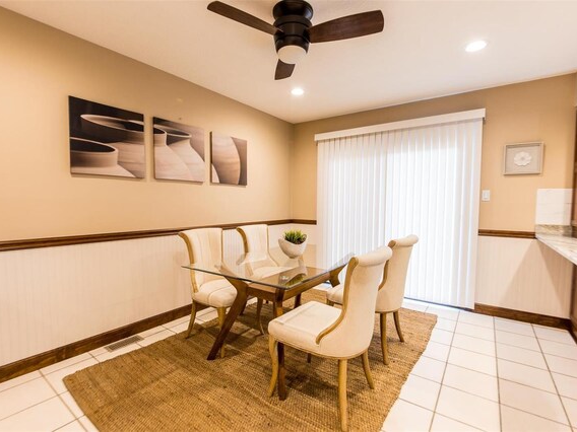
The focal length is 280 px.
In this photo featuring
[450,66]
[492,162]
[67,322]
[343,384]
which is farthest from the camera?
[492,162]

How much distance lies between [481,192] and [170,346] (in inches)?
142

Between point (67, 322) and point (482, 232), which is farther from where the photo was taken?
point (482, 232)

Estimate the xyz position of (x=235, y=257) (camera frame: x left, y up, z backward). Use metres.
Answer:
(0.52, -0.40, -2.78)

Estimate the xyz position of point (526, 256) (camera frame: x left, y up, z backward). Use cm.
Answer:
(-253, -43, -304)

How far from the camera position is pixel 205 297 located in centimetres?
243

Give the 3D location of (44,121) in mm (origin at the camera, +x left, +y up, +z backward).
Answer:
(1833, 712, -2112)

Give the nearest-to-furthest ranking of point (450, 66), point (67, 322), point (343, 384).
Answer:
point (343, 384)
point (67, 322)
point (450, 66)

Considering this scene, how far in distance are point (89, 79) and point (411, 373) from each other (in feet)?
11.3

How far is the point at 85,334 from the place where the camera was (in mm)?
2356

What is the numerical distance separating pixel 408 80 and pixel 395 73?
261 mm

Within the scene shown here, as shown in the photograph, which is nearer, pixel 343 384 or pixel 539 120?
pixel 343 384

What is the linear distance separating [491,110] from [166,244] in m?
3.82

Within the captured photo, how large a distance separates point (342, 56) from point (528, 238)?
106 inches

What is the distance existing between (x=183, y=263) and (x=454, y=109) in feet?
11.8

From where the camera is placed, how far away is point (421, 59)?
2551 millimetres

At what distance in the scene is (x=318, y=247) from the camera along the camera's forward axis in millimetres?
3591

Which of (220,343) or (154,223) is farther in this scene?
(154,223)

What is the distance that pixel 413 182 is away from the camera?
3618 millimetres

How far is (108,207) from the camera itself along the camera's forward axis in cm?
248

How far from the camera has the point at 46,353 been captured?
7.01 feet

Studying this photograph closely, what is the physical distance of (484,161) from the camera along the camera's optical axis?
3233 mm

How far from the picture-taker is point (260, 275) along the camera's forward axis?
2.14 m
